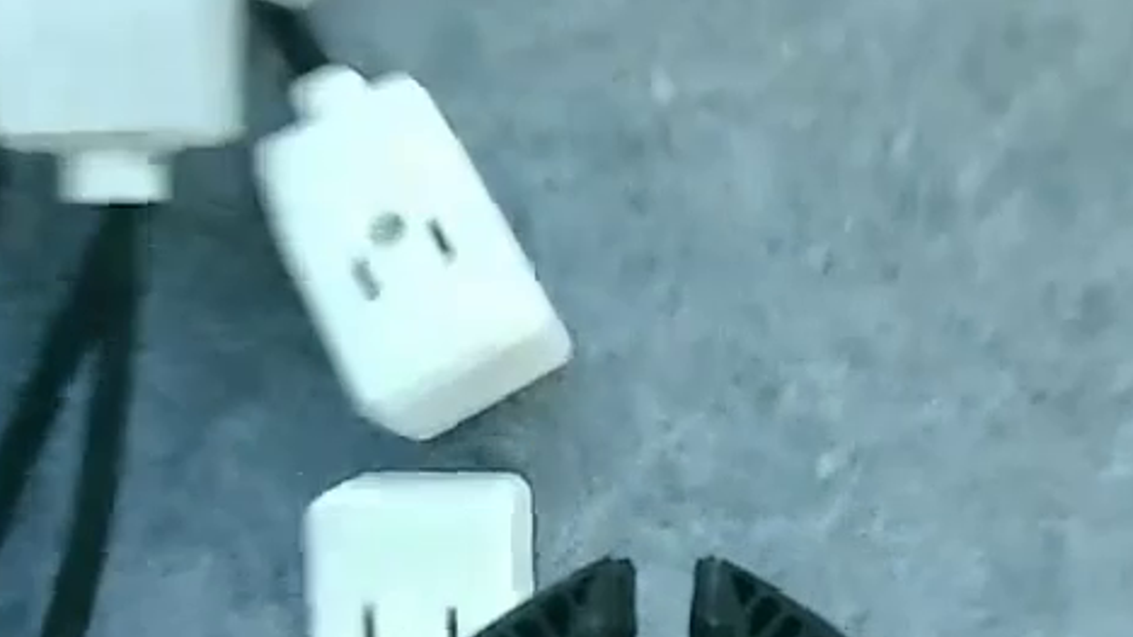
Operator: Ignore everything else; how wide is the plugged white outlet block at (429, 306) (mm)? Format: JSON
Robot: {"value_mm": 32}
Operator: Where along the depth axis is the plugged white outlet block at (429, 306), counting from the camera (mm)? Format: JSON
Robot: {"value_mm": 166}
